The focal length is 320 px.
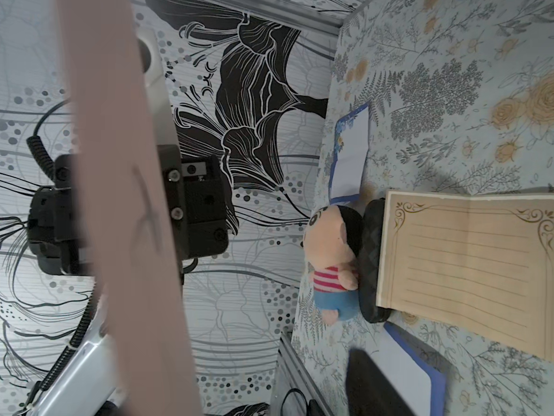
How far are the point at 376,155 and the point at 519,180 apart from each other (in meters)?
0.237

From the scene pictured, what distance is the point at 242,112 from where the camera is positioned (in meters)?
0.742

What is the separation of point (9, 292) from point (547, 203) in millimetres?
886

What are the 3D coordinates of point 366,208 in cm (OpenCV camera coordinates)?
(13.7, -0.1, 49.8)

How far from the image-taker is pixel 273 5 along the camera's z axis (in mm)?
709

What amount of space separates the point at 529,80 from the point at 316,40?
556 millimetres

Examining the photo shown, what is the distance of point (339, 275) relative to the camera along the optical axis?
1.658 ft

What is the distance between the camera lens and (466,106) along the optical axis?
1.230 ft

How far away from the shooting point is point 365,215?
19.27 inches

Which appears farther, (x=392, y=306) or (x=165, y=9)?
(x=165, y=9)

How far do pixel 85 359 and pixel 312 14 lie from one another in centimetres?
75.7

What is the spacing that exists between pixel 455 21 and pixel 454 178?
19.0 centimetres

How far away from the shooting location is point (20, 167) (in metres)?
0.622

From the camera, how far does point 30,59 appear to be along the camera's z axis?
0.601 m

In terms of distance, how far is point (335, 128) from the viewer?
67.4 cm

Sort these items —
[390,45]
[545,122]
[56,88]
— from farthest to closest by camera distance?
[56,88], [390,45], [545,122]

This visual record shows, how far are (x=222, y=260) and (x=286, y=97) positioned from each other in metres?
0.406

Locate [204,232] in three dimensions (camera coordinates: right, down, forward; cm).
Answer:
(-4.7, 1.4, 20.1)

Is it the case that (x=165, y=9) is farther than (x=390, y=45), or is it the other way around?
(x=165, y=9)

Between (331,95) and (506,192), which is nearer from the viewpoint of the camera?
(506,192)

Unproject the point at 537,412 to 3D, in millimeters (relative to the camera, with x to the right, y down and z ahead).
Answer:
(216, 157, 284)

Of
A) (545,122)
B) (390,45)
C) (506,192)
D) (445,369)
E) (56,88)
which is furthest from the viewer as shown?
(56,88)

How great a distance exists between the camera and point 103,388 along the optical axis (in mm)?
329
